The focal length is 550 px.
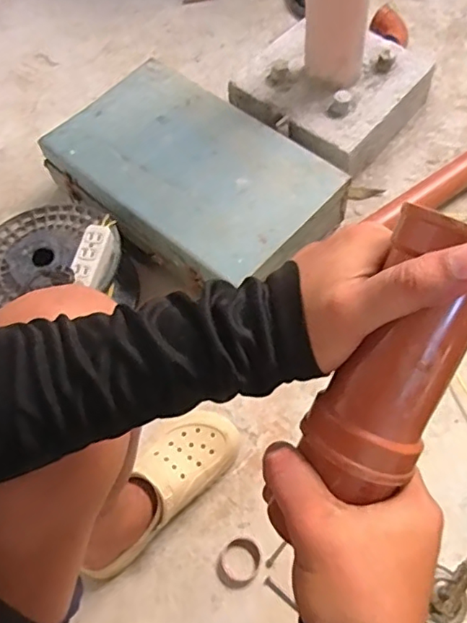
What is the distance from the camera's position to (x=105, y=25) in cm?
134.1

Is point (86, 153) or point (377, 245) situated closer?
point (377, 245)

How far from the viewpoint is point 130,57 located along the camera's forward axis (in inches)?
51.20

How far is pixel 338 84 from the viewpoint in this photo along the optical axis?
1025mm

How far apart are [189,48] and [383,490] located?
4.121 ft

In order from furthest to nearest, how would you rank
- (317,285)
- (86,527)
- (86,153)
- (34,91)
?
(34,91), (86,153), (86,527), (317,285)

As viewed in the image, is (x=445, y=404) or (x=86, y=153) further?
(x=86, y=153)

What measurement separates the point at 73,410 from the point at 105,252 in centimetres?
59.1

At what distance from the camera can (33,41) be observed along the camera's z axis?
1344 mm

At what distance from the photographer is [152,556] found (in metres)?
0.790

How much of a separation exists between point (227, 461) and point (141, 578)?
0.200 m

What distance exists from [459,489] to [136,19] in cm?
125.9

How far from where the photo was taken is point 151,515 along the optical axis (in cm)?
74.9

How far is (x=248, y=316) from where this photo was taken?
0.299 metres

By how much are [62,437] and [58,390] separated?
0.032 m

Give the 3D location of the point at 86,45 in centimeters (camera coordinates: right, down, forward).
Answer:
(-35.1, -63.9, 131.6)

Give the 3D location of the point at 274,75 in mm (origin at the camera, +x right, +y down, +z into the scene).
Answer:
(81, -461, 1067)

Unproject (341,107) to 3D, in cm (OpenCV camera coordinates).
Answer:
(20.3, -38.1, 102.1)

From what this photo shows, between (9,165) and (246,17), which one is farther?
(246,17)

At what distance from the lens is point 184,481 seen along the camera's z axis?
770 mm

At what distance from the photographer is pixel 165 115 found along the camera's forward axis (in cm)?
103.5

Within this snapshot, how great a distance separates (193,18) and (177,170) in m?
0.610

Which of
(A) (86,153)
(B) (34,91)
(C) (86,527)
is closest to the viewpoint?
(C) (86,527)
